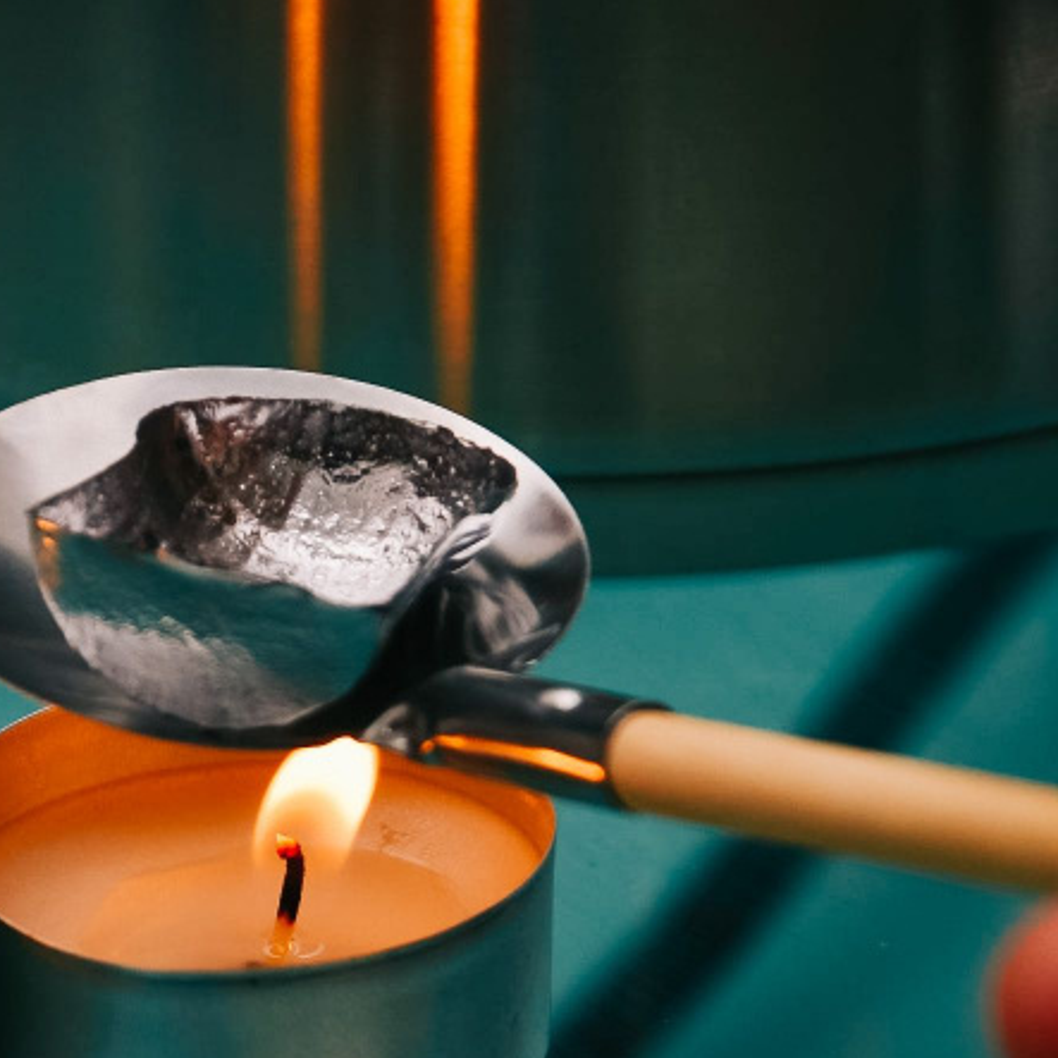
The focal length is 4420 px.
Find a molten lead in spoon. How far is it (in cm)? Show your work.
Location: (256, 550)
Endpoints: (53, 612), (512, 476)
Apparent size = sqrt((512 - 53)**2 + (612 - 476)**2) = 479 px
Real size ~ 3.2 cm
Depth = focal length * real size / apparent size = 4420 * 3.2 / 479 = 29.5 cm
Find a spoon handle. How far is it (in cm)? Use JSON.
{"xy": [817, 789], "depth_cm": 23.3}
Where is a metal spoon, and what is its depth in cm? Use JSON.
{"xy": [414, 638], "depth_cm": 29.0}
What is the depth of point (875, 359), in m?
0.35
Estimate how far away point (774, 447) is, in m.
0.36
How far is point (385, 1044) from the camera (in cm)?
26.8
